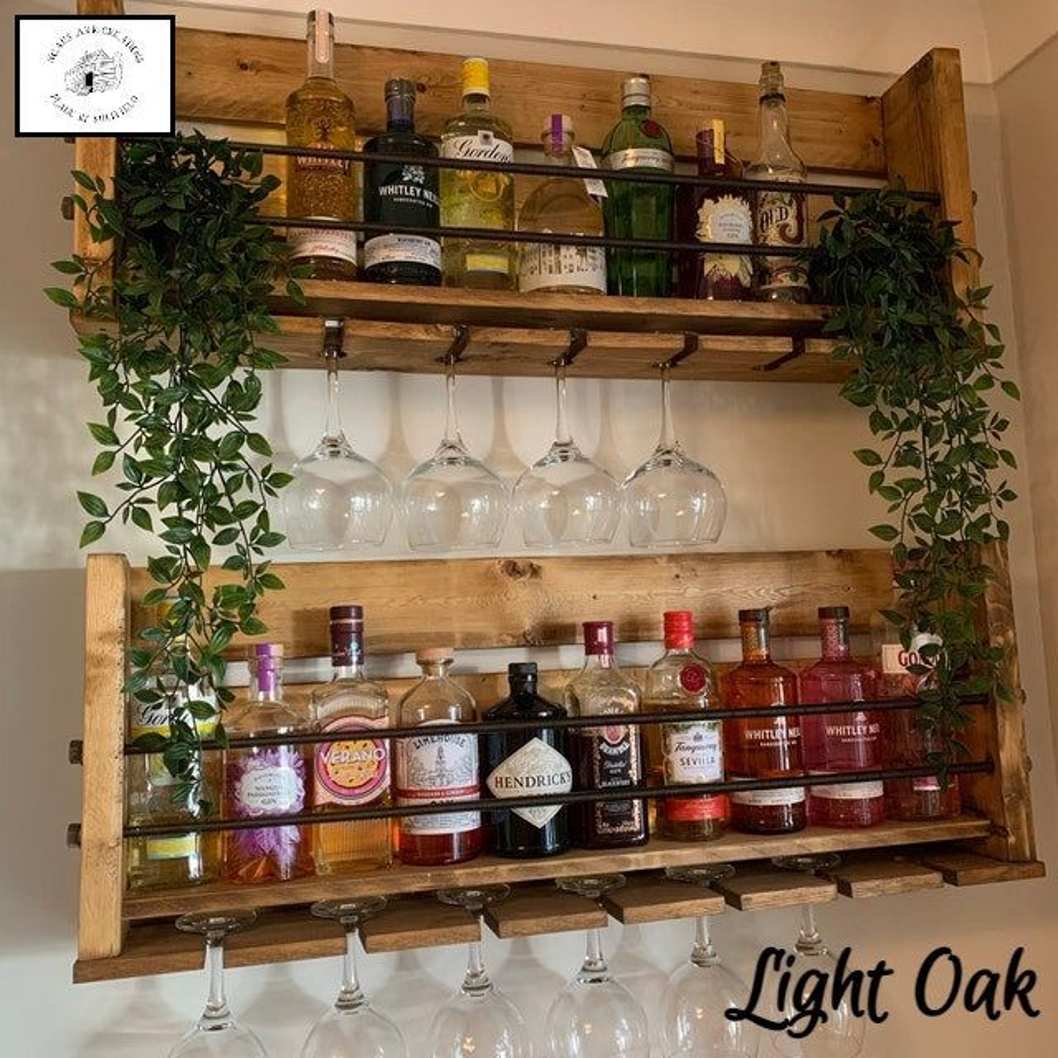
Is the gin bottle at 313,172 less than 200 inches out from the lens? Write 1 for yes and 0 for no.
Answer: 1
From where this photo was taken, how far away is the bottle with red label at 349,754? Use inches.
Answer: approximately 68.8 inches
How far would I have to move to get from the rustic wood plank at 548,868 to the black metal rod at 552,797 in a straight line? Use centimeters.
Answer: approximately 7.5 centimeters
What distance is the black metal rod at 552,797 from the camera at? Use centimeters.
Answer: approximately 174.1 centimeters
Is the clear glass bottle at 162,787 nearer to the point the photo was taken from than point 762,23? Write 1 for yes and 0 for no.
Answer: 1
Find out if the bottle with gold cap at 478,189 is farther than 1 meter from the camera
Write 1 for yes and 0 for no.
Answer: 1
